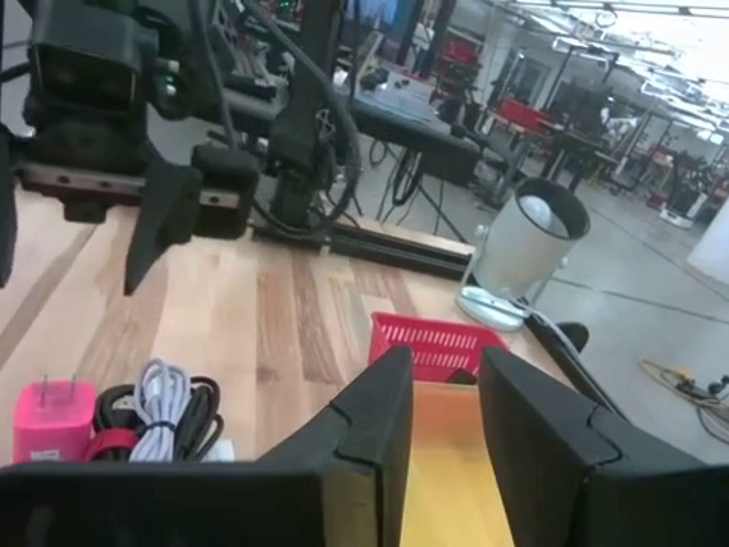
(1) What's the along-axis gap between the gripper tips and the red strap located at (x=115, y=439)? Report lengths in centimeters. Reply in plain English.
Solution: Ignoring sideways offset, the red strap located at (x=115, y=439) is ahead of the fingertips along the gripper's pointing direction by 11.9 cm.
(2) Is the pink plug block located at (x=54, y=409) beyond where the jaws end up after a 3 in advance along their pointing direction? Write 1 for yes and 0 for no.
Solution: 1
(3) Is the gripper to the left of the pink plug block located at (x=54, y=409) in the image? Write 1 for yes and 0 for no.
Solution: 0
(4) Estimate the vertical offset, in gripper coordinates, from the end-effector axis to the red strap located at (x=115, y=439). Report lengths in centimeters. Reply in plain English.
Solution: For the arm to point straight at the red strap located at (x=115, y=439), its up/down shift in gripper coordinates is 11.7 cm down.
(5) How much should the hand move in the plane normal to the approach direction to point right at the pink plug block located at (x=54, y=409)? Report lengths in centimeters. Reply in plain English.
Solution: To line the gripper up with the pink plug block located at (x=54, y=409) in its own frame, it should move 18.9 cm to the left and 9.6 cm down.
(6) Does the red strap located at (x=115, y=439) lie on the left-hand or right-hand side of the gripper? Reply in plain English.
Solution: Compared with the jaws, the red strap located at (x=115, y=439) is off to the left.
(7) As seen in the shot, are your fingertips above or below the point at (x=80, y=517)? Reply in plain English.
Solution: In the shot, the fingertips are above the point at (x=80, y=517).
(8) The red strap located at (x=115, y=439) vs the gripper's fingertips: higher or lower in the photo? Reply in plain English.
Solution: In the photo, the red strap located at (x=115, y=439) appears lower than the gripper's fingertips.
